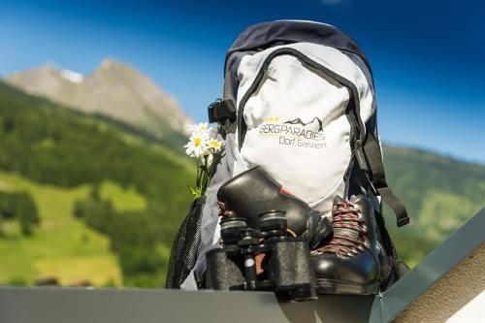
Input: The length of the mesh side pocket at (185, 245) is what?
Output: 0.2 m
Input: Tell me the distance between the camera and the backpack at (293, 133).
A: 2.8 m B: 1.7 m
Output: B
